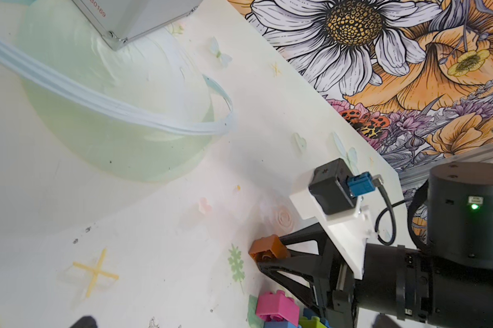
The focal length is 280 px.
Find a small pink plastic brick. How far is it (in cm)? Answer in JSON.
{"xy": [277, 308], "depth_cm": 27.7}
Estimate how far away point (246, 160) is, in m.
0.362
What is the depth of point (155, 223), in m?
0.245
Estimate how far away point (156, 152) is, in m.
0.270
